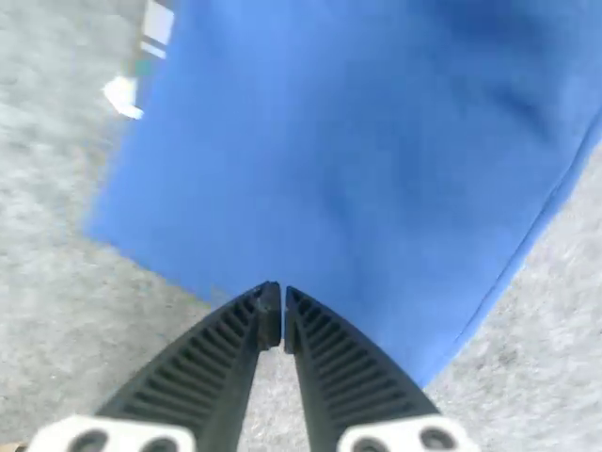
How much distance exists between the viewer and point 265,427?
27.2 cm

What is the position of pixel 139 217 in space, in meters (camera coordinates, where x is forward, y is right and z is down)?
(0.229, -0.092, -0.005)

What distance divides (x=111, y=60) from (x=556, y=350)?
31.5 cm

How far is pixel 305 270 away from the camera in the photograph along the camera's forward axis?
23.2 centimetres

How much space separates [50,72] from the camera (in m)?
0.20

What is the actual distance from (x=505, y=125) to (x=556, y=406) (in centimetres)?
20.6

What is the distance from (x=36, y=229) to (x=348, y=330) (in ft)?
0.64

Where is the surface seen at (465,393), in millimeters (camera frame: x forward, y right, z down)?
(284, 103, 111)

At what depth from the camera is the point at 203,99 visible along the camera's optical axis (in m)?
0.21

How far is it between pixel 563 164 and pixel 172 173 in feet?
0.69

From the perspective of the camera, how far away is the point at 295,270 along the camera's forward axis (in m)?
0.23

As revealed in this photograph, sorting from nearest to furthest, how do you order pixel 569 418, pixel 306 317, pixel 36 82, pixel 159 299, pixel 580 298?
pixel 306 317 < pixel 36 82 < pixel 159 299 < pixel 580 298 < pixel 569 418

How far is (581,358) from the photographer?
285 millimetres

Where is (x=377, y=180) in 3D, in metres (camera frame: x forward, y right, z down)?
(0.220, 0.035, -0.024)

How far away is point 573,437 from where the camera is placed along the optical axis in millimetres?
304

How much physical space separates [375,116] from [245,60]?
2.77 inches

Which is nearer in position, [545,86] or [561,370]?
[545,86]

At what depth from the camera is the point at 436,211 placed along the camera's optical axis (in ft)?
0.74

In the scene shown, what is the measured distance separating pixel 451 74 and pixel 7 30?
216 mm

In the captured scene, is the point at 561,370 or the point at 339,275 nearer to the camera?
the point at 339,275

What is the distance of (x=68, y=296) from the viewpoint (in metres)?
0.24

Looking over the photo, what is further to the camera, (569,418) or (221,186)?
(569,418)

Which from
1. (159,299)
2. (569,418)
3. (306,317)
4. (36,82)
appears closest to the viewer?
(306,317)
